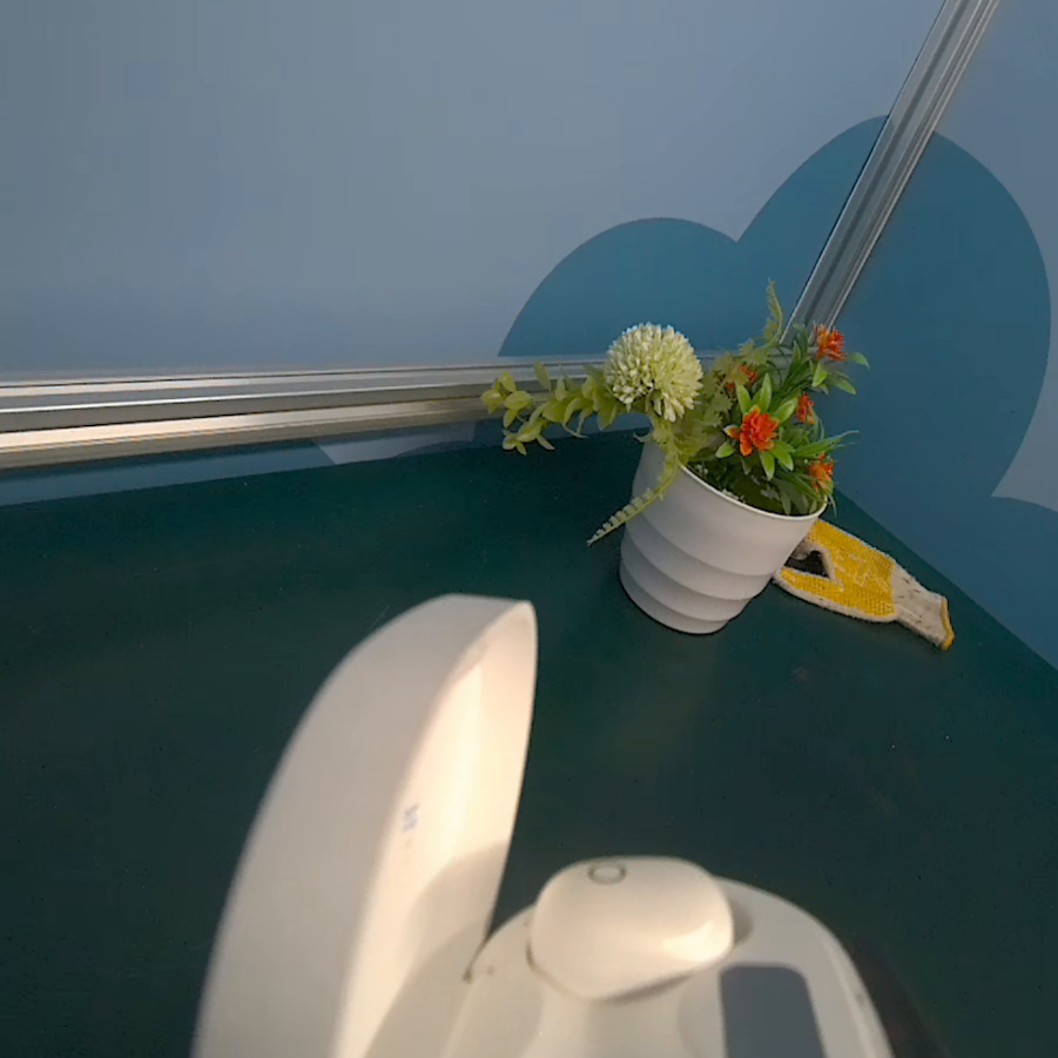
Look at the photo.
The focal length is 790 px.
Q: If you kept only the pixel columns with index below width / 2, would the white flower pot @ <700, 556> still be visible?
A: No.
Q: To slide the white flower pot @ <700, 556> away from the centre of the photo, which side of it should you push on, right or left?
A: Left.
